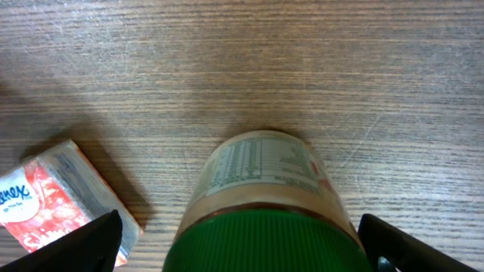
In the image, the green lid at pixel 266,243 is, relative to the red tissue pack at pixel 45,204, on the right.
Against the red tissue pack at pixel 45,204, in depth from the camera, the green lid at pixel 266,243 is closer.
